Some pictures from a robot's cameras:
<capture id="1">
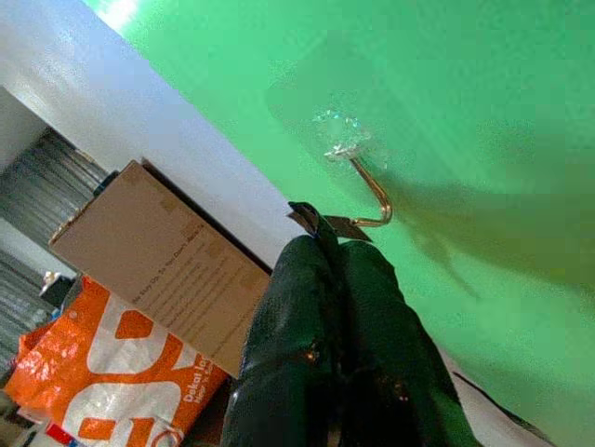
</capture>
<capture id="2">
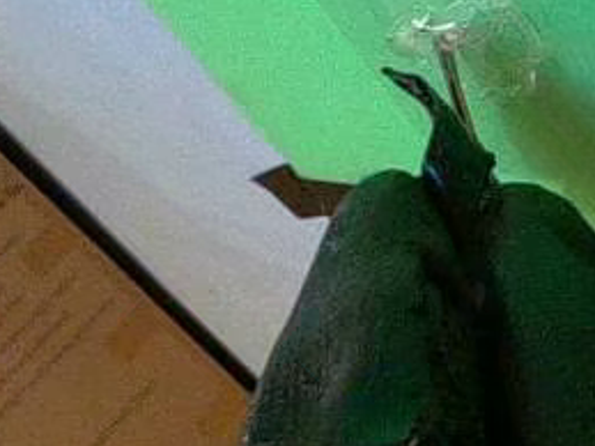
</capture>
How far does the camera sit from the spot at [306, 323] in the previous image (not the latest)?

About 6.3 centimeters from the camera.

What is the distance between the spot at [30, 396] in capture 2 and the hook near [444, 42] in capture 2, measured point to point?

Approximately 52.1 centimeters.

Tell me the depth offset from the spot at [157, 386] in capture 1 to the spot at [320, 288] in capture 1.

Depth difference is -61.2 centimeters.

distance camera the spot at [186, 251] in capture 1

It's about 56.7 centimeters away.

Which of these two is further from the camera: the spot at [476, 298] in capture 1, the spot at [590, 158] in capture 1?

My answer is the spot at [476, 298] in capture 1.

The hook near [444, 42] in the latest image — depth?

Roughly 11.0 centimeters.

